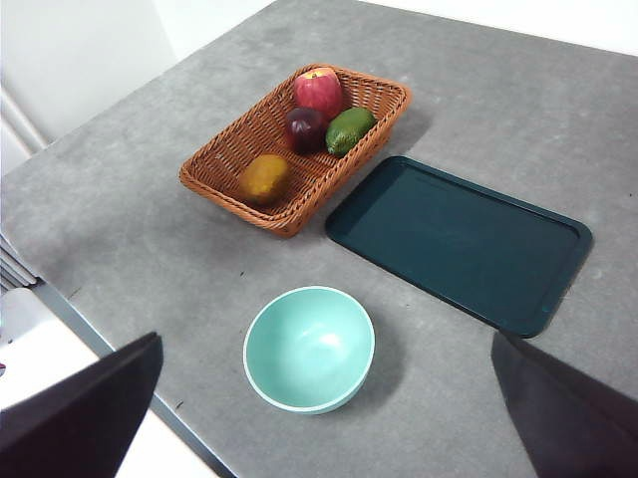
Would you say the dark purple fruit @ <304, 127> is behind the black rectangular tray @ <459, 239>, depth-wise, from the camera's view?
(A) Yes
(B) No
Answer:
(A)
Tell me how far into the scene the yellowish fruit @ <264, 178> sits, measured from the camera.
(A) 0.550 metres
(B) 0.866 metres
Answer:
(A)
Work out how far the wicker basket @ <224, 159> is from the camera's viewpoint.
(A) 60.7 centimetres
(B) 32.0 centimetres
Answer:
(A)
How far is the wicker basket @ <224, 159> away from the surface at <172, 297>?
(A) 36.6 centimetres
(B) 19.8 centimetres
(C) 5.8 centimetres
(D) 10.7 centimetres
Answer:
(B)
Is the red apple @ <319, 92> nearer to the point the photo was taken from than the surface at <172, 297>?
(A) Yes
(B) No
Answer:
(B)
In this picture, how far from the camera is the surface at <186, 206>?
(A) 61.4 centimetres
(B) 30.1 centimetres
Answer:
(A)
